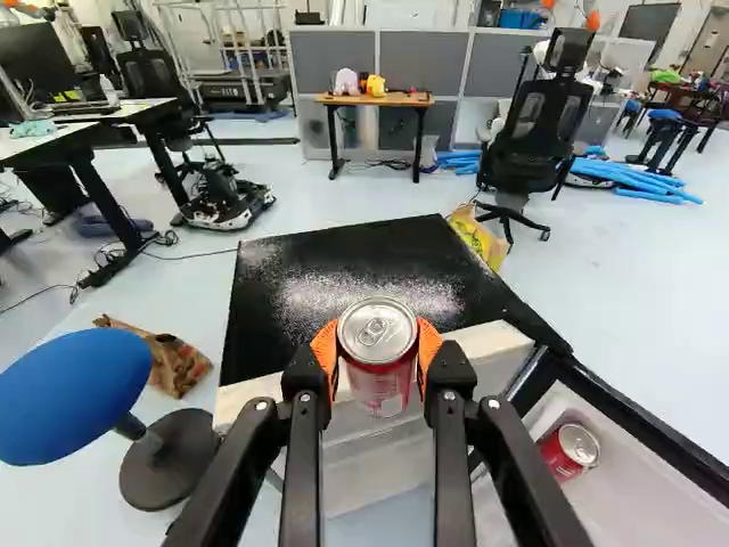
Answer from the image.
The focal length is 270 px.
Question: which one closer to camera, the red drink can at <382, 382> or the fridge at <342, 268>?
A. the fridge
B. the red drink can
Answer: B

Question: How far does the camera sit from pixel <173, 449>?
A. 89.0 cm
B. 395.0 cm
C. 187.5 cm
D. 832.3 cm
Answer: A

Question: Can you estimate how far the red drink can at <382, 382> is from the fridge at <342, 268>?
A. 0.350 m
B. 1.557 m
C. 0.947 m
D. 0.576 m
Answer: A

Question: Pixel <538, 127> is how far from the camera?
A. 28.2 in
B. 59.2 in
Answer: B

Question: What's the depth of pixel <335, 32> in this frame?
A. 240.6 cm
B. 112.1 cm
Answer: A

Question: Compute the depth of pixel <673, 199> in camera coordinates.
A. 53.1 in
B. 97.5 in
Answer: B

